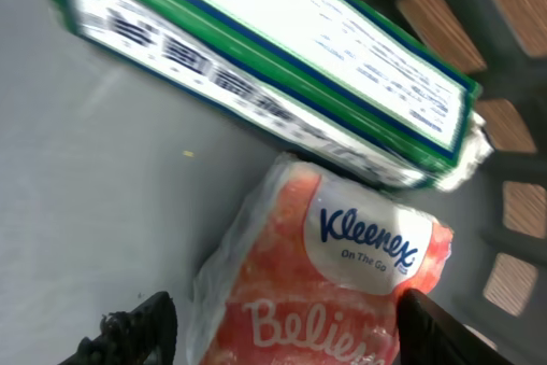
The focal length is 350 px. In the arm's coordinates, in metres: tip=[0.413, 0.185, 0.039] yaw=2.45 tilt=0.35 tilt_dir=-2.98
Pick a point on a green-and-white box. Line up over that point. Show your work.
Green-and-white box: pixel (267, 80)
Where the gripper would land: (287, 310)
Gap right in the image ≈ -0.007 m
Gap up in the image ≈ 0.059 m
Image right, in the arm's axes = (cos(yaw), sin(yaw)) = (cos(2.45), sin(2.45)) = (-0.770, 0.638)
Image up, in the arm's axes = (-sin(yaw), cos(yaw)) = (-0.638, -0.770)
Move = gap right · image right + gap up · image up = -0.007 · (-0.770, 0.638) + 0.059 · (-0.638, -0.770) = (-0.032, -0.050) m
Goal = tip + move = (0.413, 0.185) + (-0.032, -0.050) = (0.381, 0.135) m
Distance to move = √((-0.032)² + (-0.050)²) = 0.059 m
Lined up before moving (within 0.02 m)? 0.059 ≥ 0.02, so no
